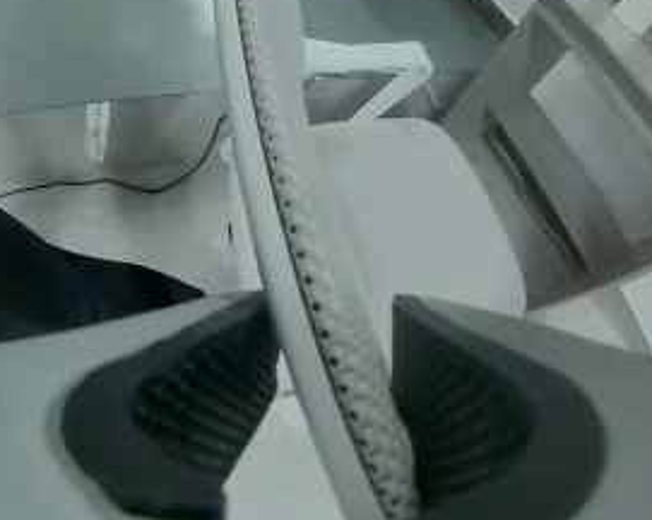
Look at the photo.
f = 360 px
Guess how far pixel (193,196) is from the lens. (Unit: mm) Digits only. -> 1017
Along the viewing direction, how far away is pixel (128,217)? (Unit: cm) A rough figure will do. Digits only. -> 95
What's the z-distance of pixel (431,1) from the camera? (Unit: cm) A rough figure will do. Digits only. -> 116
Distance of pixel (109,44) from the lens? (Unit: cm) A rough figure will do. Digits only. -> 77
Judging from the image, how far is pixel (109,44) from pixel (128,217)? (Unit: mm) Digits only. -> 480
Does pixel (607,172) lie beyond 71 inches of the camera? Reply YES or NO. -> NO
